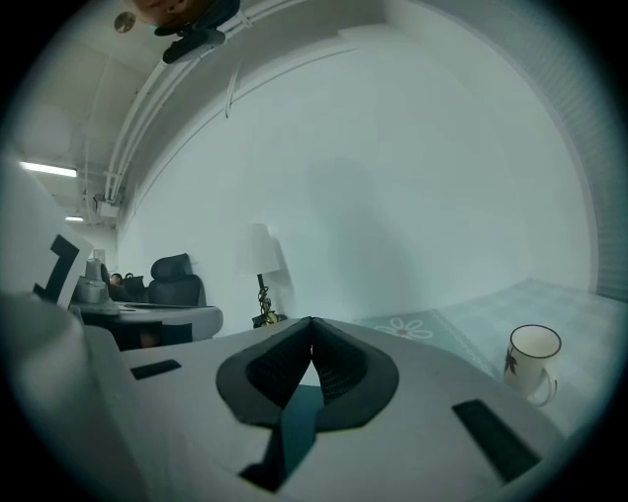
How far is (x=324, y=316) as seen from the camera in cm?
51.5

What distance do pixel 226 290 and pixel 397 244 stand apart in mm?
761

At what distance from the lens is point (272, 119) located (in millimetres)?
589

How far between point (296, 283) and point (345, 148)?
536 millimetres

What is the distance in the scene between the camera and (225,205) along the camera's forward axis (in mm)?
669

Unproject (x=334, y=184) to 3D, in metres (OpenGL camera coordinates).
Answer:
(0.073, 0.236, -0.498)

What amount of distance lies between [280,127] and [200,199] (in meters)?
0.624

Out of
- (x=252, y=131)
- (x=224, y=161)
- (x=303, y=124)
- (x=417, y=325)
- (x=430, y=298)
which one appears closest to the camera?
(x=417, y=325)

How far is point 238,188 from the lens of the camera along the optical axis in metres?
0.642

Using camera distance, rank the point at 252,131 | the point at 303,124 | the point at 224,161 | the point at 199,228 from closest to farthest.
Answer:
the point at 303,124
the point at 252,131
the point at 224,161
the point at 199,228

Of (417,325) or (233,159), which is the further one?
(233,159)

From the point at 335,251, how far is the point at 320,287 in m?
0.136

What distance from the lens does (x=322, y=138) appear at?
1.665 ft

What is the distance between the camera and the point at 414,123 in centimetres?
39.1

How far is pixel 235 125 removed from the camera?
2.219 ft

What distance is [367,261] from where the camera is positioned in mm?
469

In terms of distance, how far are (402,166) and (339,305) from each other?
0.525 meters

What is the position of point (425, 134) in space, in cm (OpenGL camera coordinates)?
(40.9, 42.1, -38.3)

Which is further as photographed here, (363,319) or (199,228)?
(199,228)

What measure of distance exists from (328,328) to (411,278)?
1.479 ft

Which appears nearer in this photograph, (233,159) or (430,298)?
(430,298)

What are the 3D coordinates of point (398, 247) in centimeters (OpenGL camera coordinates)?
(26.6, 1.0, -43.8)

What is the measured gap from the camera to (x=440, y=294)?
39.1 centimetres
